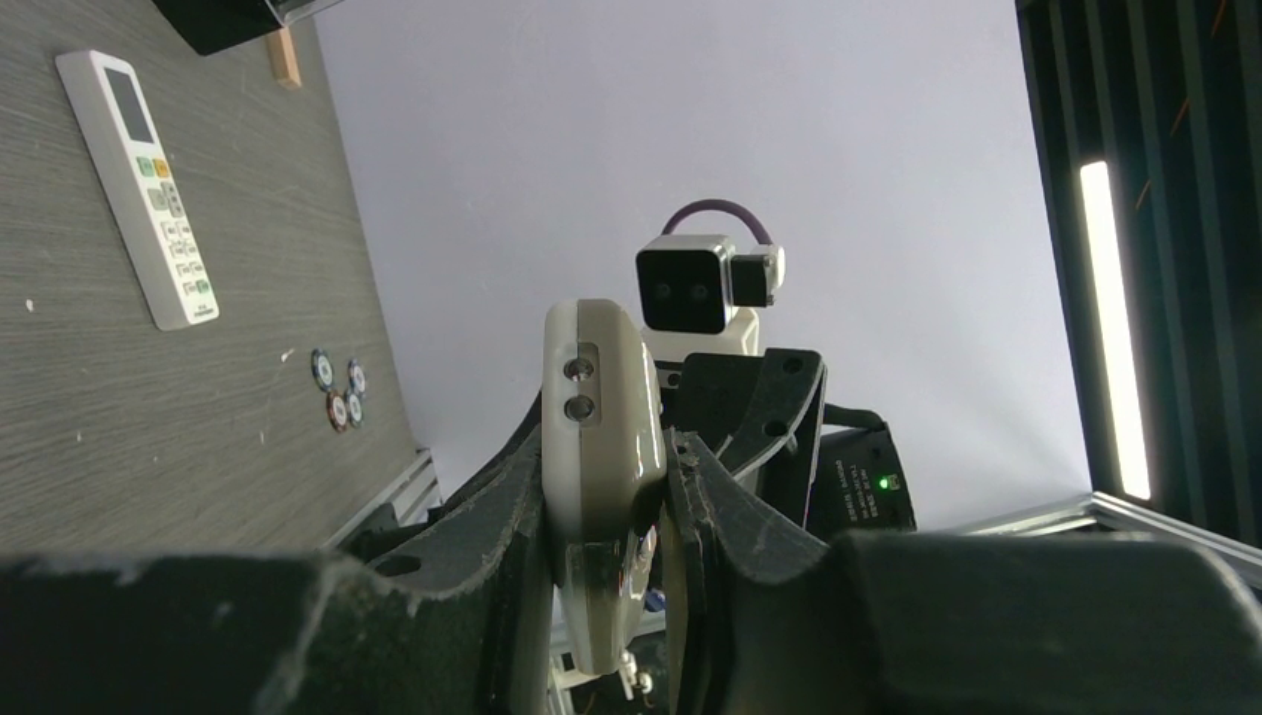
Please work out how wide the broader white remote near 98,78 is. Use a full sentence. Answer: The width of the broader white remote near 98,78 is 0.035 metres.
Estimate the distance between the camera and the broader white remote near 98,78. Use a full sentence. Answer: Measured from the camera, the broader white remote near 98,78 is 0.334 metres away.
